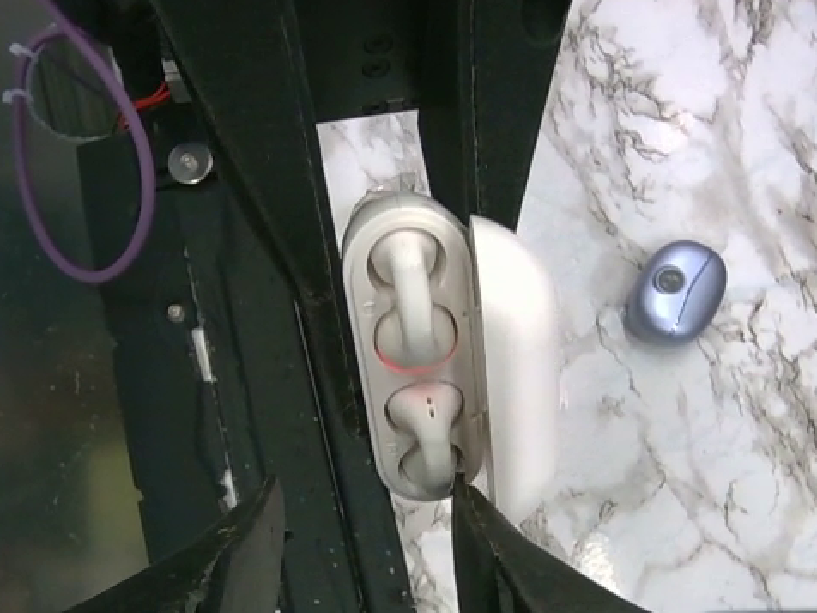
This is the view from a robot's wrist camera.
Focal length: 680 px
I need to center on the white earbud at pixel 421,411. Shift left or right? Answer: Right.
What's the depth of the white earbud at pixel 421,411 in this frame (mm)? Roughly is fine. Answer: About 132 mm.
